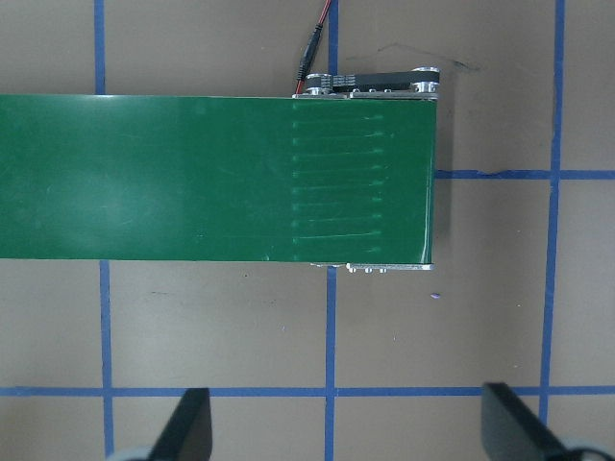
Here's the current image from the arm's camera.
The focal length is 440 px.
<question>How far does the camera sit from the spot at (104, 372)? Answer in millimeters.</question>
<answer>Approx. 488 millimeters</answer>
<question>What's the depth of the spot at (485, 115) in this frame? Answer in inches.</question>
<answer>Approx. 18.4 inches</answer>
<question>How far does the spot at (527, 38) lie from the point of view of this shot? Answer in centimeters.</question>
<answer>Approx. 46.2 centimeters</answer>
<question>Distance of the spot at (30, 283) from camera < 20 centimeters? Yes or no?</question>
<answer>No</answer>
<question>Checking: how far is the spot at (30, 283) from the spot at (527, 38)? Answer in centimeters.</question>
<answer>Approx. 58.8 centimeters</answer>
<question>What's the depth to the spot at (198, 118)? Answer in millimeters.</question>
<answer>Approx. 399 millimeters</answer>
